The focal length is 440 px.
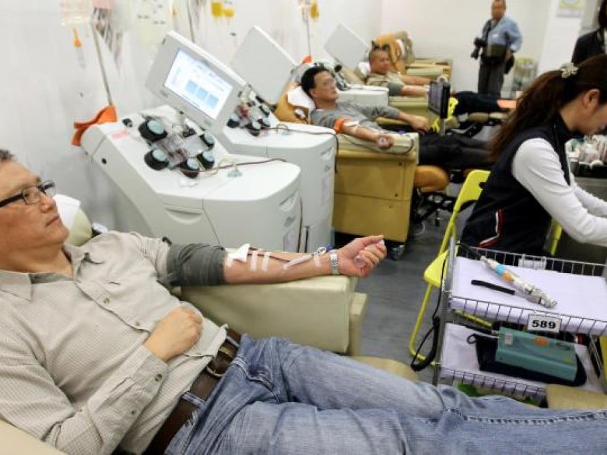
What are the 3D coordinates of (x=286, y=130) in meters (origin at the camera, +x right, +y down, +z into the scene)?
(-0.09, -0.49, 2.23)

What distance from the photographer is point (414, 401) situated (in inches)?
40.6

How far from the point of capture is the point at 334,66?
3.49 meters

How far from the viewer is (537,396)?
51.3 inches

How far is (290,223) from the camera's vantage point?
172cm

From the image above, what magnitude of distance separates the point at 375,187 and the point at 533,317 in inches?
61.9

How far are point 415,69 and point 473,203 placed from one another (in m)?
4.02

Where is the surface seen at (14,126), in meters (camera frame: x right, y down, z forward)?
(-0.95, -0.33, 1.44)

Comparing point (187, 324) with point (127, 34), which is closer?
point (187, 324)

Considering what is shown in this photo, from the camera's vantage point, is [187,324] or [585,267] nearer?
[187,324]

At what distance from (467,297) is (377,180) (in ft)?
4.89

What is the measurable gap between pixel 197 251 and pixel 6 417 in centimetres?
59

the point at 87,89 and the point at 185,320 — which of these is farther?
the point at 87,89

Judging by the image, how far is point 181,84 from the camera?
5.14ft

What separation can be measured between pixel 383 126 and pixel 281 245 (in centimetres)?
203

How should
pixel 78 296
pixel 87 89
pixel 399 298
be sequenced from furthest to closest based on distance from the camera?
pixel 399 298
pixel 87 89
pixel 78 296

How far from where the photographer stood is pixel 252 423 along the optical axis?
96cm

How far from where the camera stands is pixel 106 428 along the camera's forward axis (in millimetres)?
872

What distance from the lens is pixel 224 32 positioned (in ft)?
8.64

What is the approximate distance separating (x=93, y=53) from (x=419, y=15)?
6.22m

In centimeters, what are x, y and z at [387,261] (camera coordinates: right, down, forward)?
(52, 21, 273)

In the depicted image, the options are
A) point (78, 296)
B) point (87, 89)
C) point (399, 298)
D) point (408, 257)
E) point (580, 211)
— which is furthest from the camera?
point (408, 257)

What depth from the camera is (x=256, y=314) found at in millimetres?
1268
